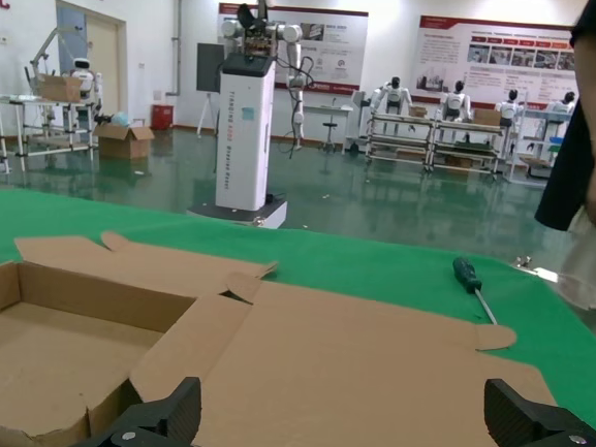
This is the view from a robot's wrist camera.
The camera is separated from the spot at (439, 88) by 6.2 m.
The depth of the spot at (32, 114) is 5.0 m.
The spot at (467, 18) is at a depth of 5.9 m.
Comparing the spot at (227, 201) with the spot at (333, 315), the object at greater depth is the spot at (227, 201).
The spot at (188, 230) appears at a camera distance of 0.8 m.
